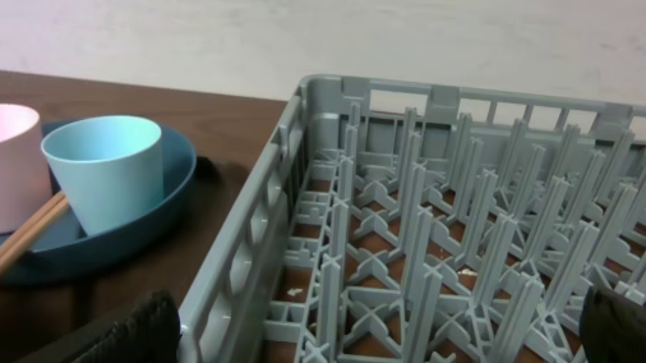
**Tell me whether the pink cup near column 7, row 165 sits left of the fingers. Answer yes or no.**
yes

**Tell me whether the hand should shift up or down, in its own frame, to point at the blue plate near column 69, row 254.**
You'd move down.

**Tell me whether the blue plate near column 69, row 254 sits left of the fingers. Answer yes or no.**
yes

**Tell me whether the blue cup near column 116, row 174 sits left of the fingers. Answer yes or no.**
yes

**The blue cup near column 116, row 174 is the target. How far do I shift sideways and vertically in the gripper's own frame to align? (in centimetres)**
The gripper should go 17 centimetres to the left and 5 centimetres down.

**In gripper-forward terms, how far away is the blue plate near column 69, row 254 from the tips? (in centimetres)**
Still 15 centimetres.

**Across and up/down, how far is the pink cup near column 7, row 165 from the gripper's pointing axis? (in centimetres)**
To line the gripper up with the pink cup near column 7, row 165 in its own frame, it should move 26 centimetres to the left and 5 centimetres down.

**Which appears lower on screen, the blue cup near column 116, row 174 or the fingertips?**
The fingertips are lower in the picture.

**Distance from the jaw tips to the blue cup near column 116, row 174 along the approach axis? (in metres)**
It's 0.18 metres.

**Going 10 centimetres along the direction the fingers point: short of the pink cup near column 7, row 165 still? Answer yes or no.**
yes

